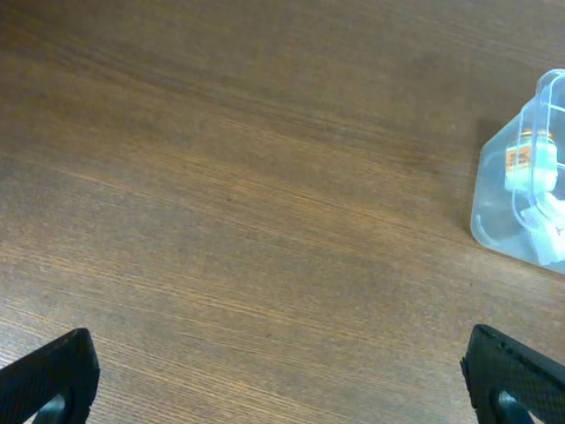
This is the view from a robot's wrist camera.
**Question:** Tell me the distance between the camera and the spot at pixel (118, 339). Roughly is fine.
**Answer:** 290 mm

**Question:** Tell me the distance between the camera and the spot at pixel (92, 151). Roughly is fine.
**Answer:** 335 mm

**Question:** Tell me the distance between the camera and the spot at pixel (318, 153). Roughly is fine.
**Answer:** 359 mm

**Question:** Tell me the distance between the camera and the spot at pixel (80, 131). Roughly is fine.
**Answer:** 340 mm

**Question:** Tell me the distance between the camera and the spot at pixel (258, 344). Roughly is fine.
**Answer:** 300 mm

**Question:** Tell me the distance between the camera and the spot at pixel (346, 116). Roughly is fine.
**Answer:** 375 mm

